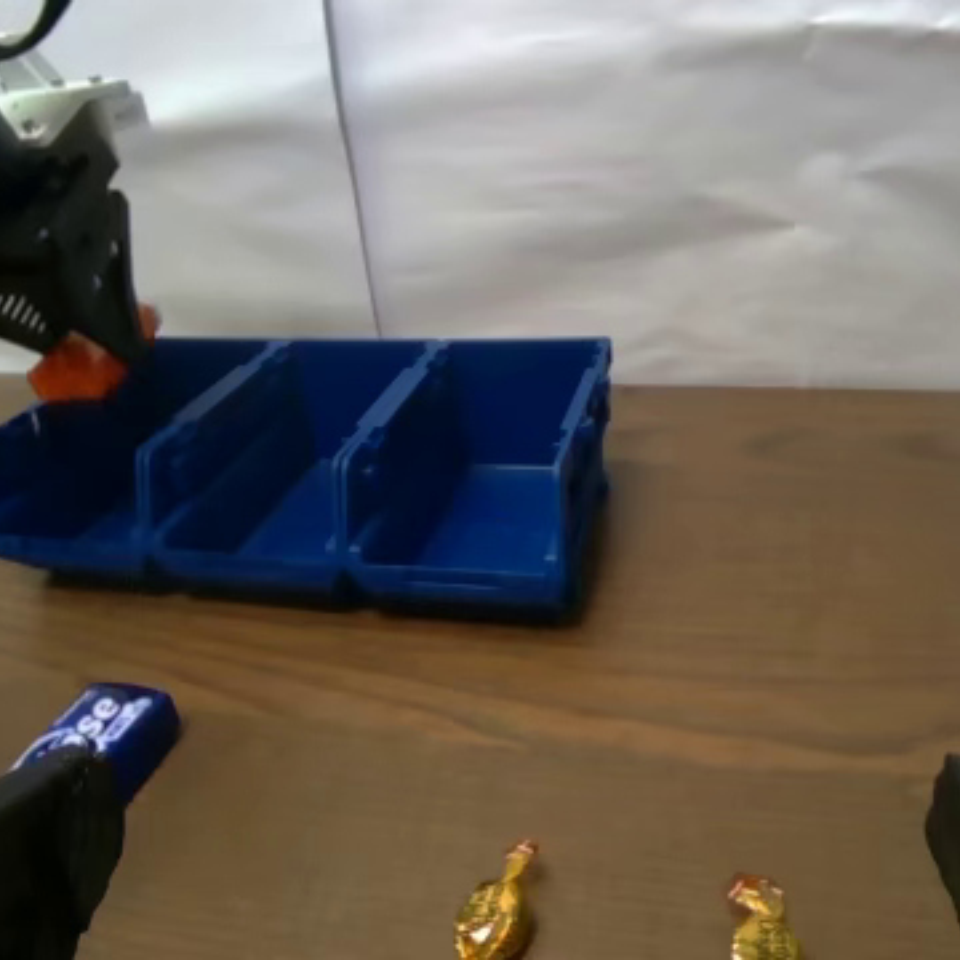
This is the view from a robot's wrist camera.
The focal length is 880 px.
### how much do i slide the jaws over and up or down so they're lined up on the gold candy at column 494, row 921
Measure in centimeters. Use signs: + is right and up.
(-1.4, -16.0)

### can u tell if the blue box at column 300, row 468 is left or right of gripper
left

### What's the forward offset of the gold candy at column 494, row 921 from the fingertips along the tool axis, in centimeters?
9.2

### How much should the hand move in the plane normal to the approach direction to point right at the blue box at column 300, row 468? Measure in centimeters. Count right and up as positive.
(-14.4, -15.7)

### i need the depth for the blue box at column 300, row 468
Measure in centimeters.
51.0

